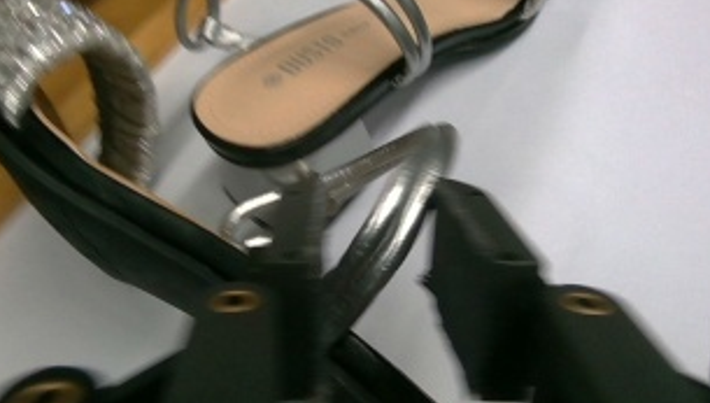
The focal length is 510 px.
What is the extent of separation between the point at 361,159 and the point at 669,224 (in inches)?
4.51

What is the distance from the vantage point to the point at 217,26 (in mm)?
218

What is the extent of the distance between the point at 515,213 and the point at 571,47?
95 millimetres

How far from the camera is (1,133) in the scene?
126mm

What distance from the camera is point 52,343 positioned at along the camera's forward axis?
185mm

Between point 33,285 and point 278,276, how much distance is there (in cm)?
17.2

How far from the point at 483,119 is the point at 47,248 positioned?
0.633ft

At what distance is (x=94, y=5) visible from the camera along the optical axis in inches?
11.61

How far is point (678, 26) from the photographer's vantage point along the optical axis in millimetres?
237

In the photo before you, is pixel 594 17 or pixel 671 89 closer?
pixel 671 89

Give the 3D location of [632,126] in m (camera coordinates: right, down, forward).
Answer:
(0.113, -0.031, 0.210)

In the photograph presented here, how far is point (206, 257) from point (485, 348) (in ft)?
0.188

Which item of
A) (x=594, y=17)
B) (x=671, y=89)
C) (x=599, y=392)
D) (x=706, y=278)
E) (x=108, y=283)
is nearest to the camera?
(x=599, y=392)

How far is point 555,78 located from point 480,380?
0.603ft

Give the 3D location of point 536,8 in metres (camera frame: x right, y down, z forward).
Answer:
(0.085, -0.091, 0.237)

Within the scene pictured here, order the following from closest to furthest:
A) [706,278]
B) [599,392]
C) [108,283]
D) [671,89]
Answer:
[599,392], [706,278], [108,283], [671,89]

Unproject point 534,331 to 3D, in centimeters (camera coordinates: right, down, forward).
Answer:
(2.6, 1.9, 7.5)

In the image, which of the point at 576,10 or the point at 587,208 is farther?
the point at 576,10

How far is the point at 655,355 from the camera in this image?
0.061 metres

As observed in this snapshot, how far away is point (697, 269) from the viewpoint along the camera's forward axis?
0.177 meters

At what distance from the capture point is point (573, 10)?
25.0cm

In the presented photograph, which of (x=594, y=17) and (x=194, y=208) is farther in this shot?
(x=594, y=17)

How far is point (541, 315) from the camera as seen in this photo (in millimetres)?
73
